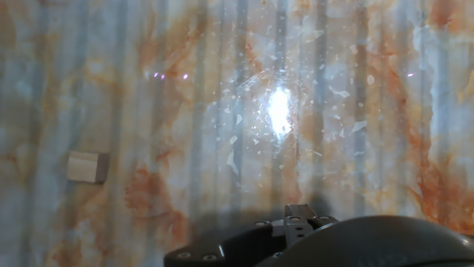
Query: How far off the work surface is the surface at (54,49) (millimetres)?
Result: It's 0 millimeters up.
